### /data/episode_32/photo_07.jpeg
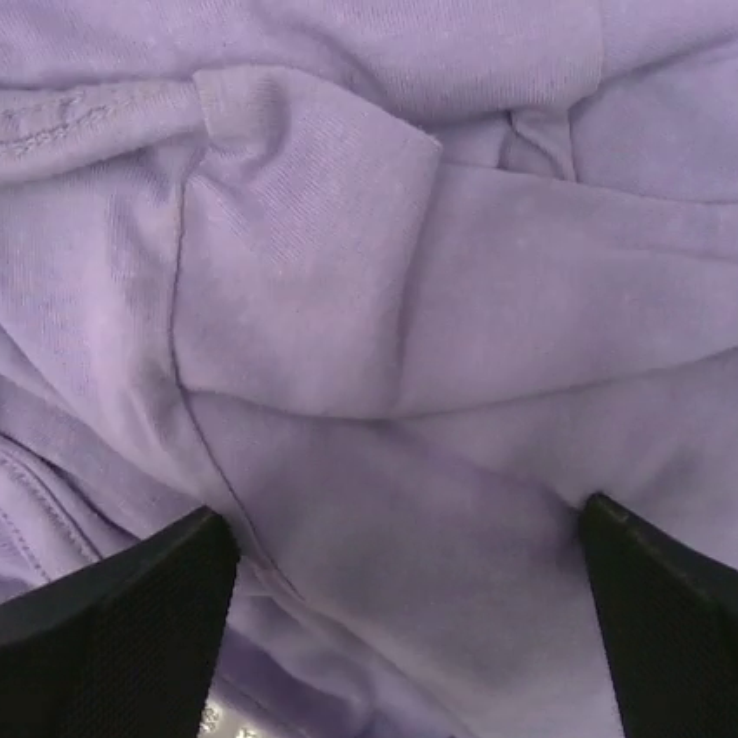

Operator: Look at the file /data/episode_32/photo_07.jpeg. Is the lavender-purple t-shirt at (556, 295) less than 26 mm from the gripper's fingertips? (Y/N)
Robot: N
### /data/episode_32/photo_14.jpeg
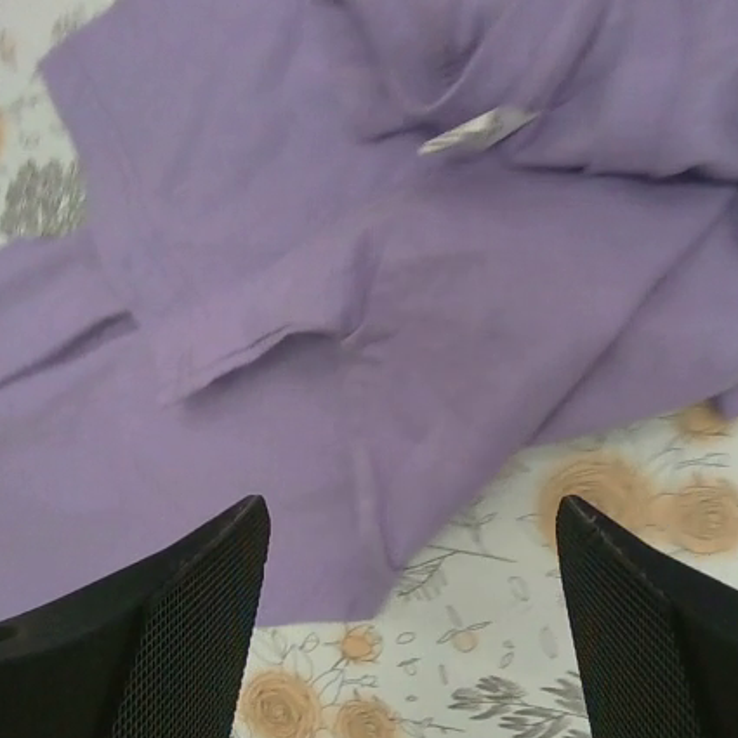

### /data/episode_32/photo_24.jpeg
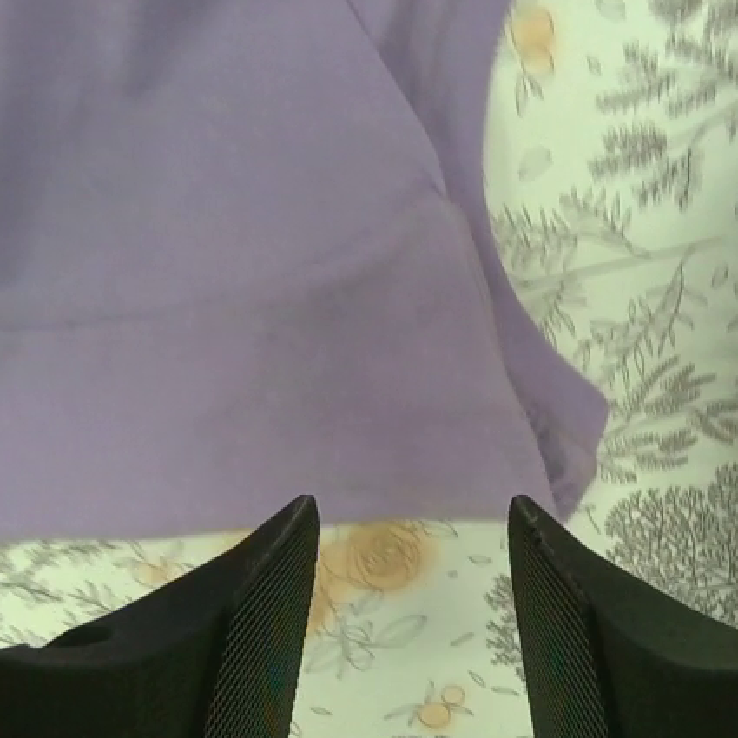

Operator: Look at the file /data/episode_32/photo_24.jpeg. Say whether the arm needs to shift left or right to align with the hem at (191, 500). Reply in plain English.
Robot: Going by the photo, left.
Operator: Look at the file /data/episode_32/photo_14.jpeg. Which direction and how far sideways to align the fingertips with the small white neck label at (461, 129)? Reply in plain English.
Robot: Probably 16 mm right.
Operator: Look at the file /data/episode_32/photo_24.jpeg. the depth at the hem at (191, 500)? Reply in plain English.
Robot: Looks like 242 mm.
